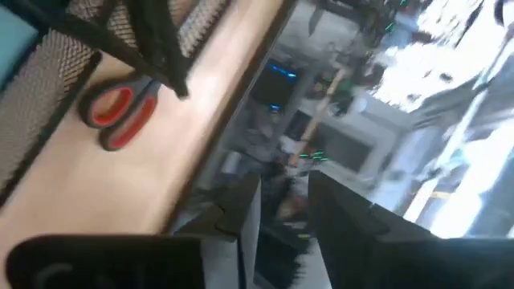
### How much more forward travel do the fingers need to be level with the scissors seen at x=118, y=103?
0.134 metres in the pointing direction.

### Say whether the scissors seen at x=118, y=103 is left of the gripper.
Yes

